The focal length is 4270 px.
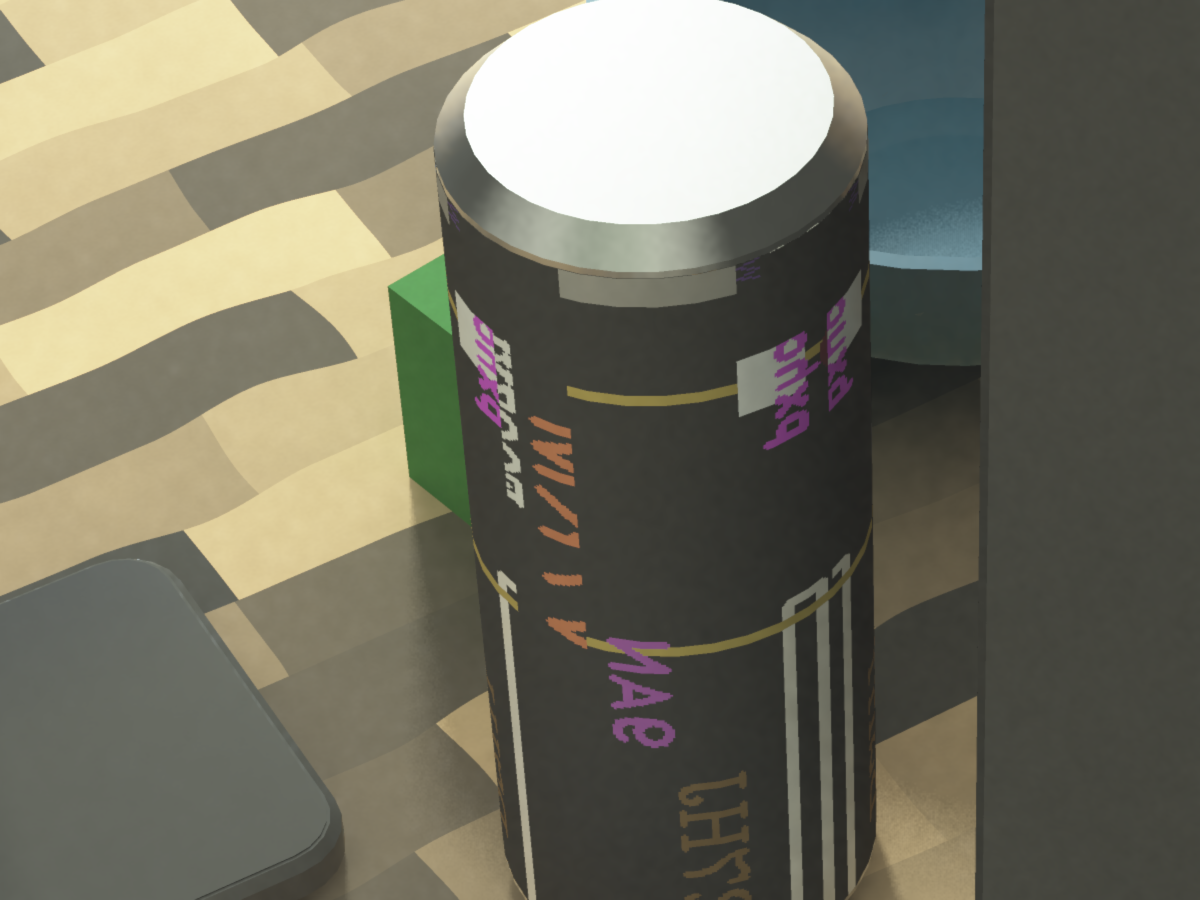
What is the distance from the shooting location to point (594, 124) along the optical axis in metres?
0.517

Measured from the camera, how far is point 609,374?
0.514m

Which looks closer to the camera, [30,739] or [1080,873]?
[1080,873]

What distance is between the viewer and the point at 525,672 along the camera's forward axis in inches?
22.06

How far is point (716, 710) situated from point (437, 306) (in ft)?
0.358

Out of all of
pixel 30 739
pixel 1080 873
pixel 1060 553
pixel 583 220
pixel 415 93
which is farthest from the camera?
pixel 415 93

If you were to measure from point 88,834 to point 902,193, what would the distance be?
0.612ft

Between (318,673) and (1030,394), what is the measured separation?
24.6 centimetres

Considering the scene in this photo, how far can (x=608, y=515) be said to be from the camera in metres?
0.530

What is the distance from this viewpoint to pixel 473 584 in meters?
0.651

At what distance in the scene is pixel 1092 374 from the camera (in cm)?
40.5

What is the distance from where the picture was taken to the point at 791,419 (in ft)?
1.723

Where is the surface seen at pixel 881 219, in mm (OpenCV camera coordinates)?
(46, -38, 703)

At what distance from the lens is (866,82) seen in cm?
72.4

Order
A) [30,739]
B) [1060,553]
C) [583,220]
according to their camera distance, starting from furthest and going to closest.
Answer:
[30,739] > [583,220] > [1060,553]

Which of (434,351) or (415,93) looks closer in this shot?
(434,351)

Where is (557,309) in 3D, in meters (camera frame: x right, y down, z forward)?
(-0.005, -0.017, 0.509)

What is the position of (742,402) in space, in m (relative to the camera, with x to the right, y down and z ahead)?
(0.017, -0.006, 0.519)

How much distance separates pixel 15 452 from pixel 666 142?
19.7 cm

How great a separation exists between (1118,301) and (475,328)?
0.142m

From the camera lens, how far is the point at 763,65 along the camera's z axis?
1.717 feet
